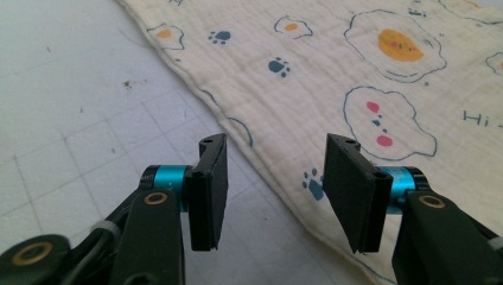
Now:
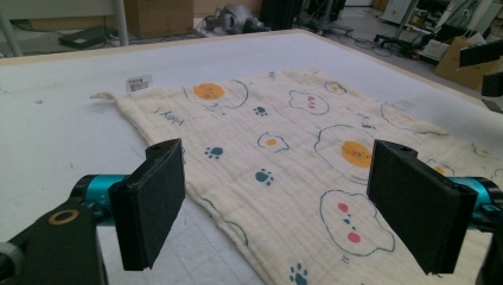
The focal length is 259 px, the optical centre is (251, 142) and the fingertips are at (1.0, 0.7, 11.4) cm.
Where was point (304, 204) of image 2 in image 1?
[325, 101]
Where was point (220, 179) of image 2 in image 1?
[224, 68]
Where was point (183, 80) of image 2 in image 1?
out of view
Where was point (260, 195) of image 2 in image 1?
[272, 88]
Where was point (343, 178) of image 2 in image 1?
[376, 73]
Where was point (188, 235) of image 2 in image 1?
[188, 128]
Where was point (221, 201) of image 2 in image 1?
[223, 94]
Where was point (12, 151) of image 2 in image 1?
out of view
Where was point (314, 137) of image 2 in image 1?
[346, 23]
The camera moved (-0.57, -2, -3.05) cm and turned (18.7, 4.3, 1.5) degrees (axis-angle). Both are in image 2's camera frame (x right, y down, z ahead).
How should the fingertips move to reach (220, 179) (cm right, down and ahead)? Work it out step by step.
Match in image 1: (224, 68)
Lens distortion: small
Without the rotation = (224, 68) rotated by (-18.7, -4.3, -1.5) degrees = (205, 155)
Disparity in y = 155 - 179 = -24 px
Pixels from centre = 155 - 142 = 13 px
Depth = (focal length × move down - pixels from centre × move ahead) / disparity = (259 × (-2) - 13 × (-3.05)) / (-24) = (-518 - (-39.65)) / (-24) = -478.35 / (-24) = 19.9 cm
Right of the camera = (x - centre x) × depth / focal length = (220 - 251) × 19.9 / 259 = -2.4 cm
Down from the camera = (y - centre y) × depth / focal length = (179 - 142) × 19.9 / 259 = 2.8 cm
From the fingertips = (right, down, depth) - fingertips = (-2.4, 2.8, 19.9) - (1.0, 0.7, 11.4) = (-3.4, 2.1, 8.5) cm
Between the fingers? no
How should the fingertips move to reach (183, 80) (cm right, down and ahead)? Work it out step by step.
Match in image 1: out of view, so can't triangulate
Depth ≈ 31.7 cm
Right of the camera = (x - centre x) × depth / focal length = (183 - 251) × 31.7 / 259 = -8.3 cm
Down from the camera = (y - centre y) × depth / focal length = (80 - 142) × 31.7 / 259 = -7.6 cm
From the fingertips = (right, down, depth) - fingertips = (-8.3, -7.6, 31.7) - (1.0, 0.7, 11.4) = (-9.3, -8.3, 20.3) cm
Between the fingers? no
